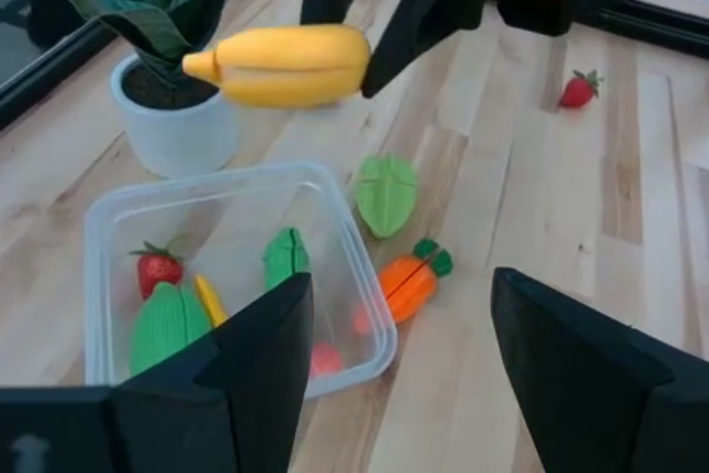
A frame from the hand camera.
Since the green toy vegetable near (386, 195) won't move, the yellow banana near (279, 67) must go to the right in the image to meet it.
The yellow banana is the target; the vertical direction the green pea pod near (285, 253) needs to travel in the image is up.
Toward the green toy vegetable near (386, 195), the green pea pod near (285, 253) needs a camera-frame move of 0.076 m right, 0.044 m up and 0.045 m forward.
